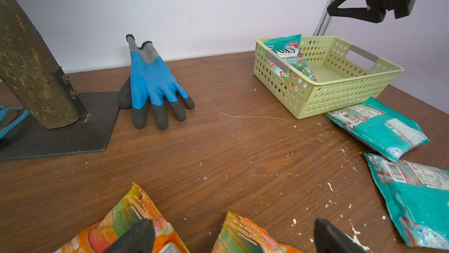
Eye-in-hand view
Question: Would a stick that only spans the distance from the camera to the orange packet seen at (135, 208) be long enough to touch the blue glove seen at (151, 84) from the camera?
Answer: no

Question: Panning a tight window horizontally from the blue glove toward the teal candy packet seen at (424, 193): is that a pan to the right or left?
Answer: right

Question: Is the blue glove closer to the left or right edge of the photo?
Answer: left

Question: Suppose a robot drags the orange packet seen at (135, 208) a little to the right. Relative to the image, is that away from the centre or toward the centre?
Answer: toward the centre

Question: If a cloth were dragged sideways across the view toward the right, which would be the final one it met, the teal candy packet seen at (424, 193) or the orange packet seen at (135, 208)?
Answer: the teal candy packet

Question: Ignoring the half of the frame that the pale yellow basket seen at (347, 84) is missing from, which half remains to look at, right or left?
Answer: right

